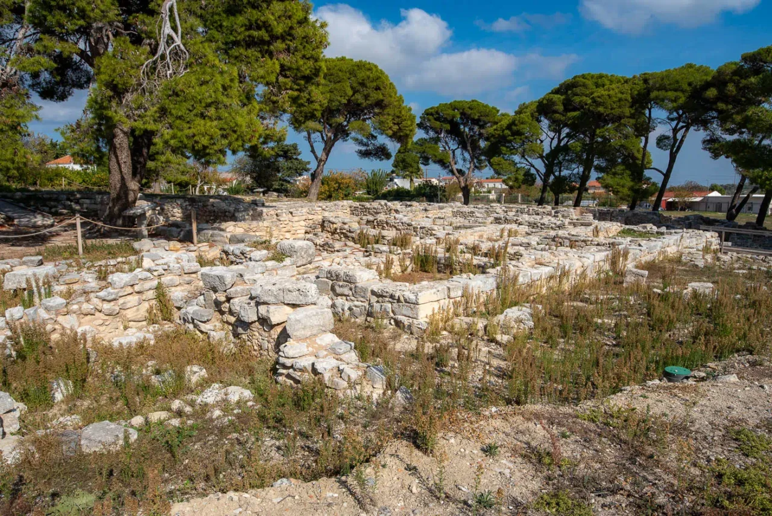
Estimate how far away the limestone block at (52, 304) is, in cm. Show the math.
Opposite edges: (41, 306), (66, 300)
Real size ≈ 37.7 cm
Size in the image = sqrt((66 - 41)^2 + (306 - 300)^2) = 26 px
Focal length ≈ 440 px
Depth = focal length * real size / size in the image = 440 * 37.7 / 26 = 638.0 cm
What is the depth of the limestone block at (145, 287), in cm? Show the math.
Opposite edges: (133, 288), (157, 282)
Real size ≈ 41.9 cm
Size in the image = sqrt((157 - 133)^2 + (288 - 282)^2) = 25 px
Depth = focal length * real size / size in the image = 440 * 41.9 / 25 = 737.4 cm
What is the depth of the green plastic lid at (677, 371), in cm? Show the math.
Opposite edges: (664, 368), (691, 372)
Real size ≈ 32.0 cm
Size in the image = sqrt((691 - 664)^2 + (372 - 368)^2) = 27 px
Depth = focal length * real size / size in the image = 440 * 32.0 / 27 = 521.5 cm
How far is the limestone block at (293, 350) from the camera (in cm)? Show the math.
Opposite edges: (279, 349), (309, 350)
Real size ≈ 35.2 cm
Size in the image = sqrt((309 - 279)^2 + (350 - 349)^2) = 30 px
Depth = focal length * real size / size in the image = 440 * 35.2 / 30 = 516.3 cm
